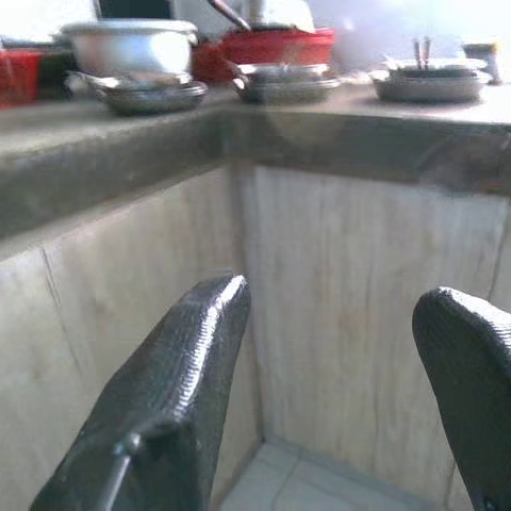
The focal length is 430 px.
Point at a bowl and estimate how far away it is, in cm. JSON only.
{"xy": [166, 53], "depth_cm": 78.2}
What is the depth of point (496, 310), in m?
0.08
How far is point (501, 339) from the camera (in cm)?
7.1
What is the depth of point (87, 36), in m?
0.76
